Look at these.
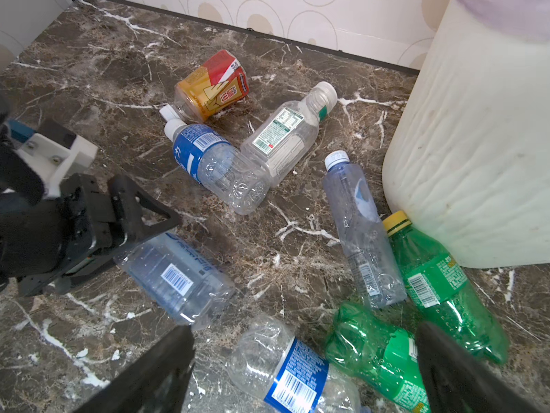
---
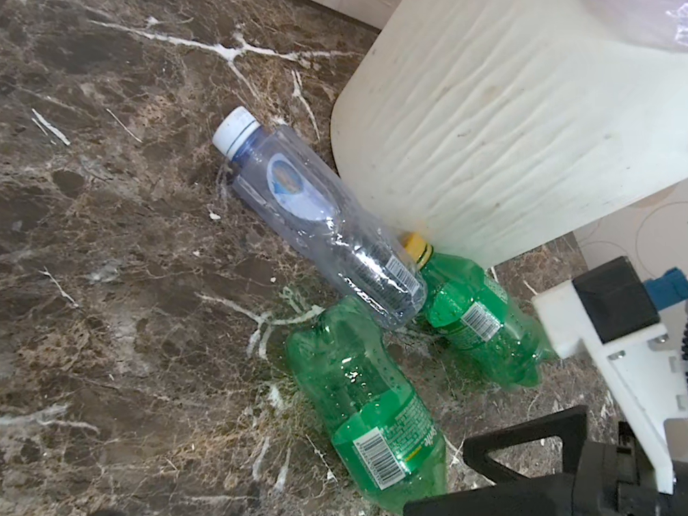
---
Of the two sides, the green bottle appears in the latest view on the right.
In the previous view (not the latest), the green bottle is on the right.
